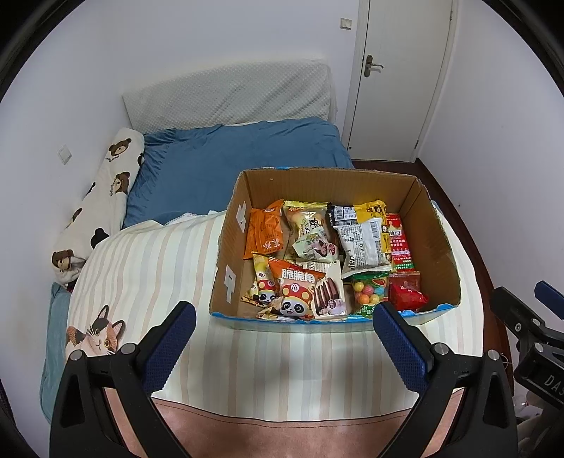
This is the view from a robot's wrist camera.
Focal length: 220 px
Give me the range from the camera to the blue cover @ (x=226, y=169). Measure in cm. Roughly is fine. Maybe 99 cm.
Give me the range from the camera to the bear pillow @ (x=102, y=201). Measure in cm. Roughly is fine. Maybe 77 cm.
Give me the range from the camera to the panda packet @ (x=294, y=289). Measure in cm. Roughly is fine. Maybe 26 cm.
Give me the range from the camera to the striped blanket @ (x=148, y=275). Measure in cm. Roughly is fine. Maybe 34 cm.
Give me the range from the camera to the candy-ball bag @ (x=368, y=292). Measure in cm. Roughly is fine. Maybe 29 cm.
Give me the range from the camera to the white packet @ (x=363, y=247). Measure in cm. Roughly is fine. Maybe 29 cm.
